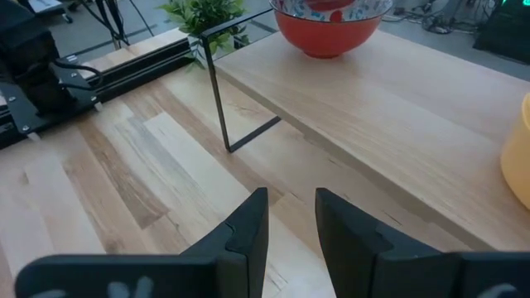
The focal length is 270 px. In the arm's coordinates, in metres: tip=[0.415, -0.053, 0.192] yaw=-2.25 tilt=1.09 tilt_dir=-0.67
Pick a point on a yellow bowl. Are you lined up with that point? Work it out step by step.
Yellow bowl: pixel (516, 150)
Where the gripper would land if lowered vertically: below the picture
Gap right in the picture ≈ 0.144 m
Gap up in the picture ≈ 0.051 m
Picture right, in the arm's axes = (cos(yaw), sin(yaw)) = (cos(-2.25), sin(-2.25)) = (-0.628, -0.778)
Picture up, in the arm's axes = (-sin(yaw), cos(yaw)) = (0.778, -0.628)
Move = gap right × picture right + gap up × picture up = 0.144 × (-0.628, -0.778) + 0.051 × (0.778, -0.628) = (-0.051, -0.144) m
Target = tip + move = (0.415, -0.053) + (-0.051, -0.144) = (0.364, -0.197) m
Length of the move = √((-0.051)² + (-0.144)²) = 0.153 m
Lined up (within 0.02 m)? 0.153 ≥ 0.02, so no
